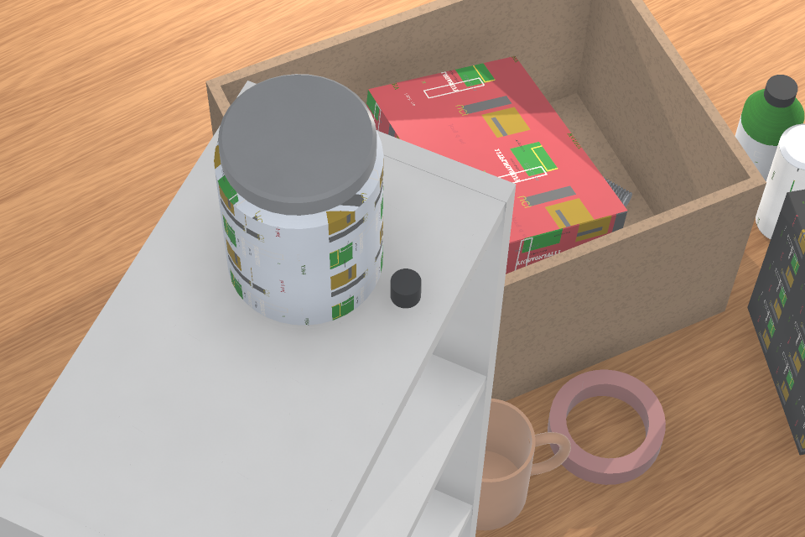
Q1. What distance separates the cap at (405, 288) from the camera? Give it in feet. Roughly is fine. Return JSON.
A1. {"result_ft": 3}

Q2. does the jar at (301, 198) exceed 1.5 feet in distance from the camera
Return JSON.
A2. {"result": true}

Q3. Compared with the spot at (321, 171), is the spot at (803, 185) closer to the camera? Return JSON.
A3. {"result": false}

Q4. how far is the cap at (405, 288) from the spot at (803, 185) in real life
Give it in feet. Roughly is fine. Return JSON.
A4. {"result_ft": 3}

